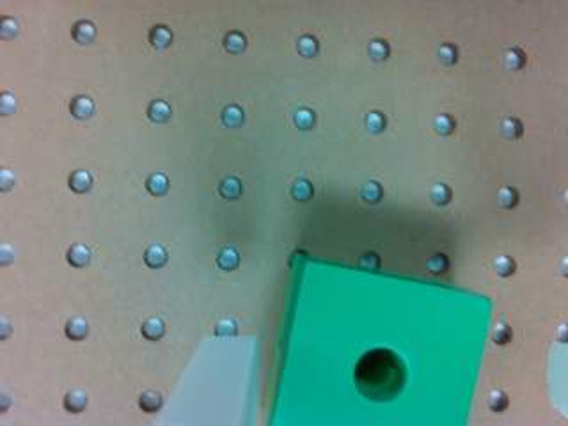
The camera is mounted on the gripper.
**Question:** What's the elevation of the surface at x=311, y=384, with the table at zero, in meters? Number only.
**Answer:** 0.030

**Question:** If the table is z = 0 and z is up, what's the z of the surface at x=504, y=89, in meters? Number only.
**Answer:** 0.000

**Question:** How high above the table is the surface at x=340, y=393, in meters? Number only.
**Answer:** 0.030

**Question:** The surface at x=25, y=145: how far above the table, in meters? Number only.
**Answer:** 0.000

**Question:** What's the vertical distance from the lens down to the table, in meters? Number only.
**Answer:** 0.191

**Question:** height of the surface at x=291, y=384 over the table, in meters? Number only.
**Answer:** 0.030

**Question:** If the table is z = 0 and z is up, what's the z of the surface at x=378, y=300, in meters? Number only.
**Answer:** 0.030

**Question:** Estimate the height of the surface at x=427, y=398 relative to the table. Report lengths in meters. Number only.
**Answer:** 0.030

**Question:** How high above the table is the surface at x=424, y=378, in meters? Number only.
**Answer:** 0.030

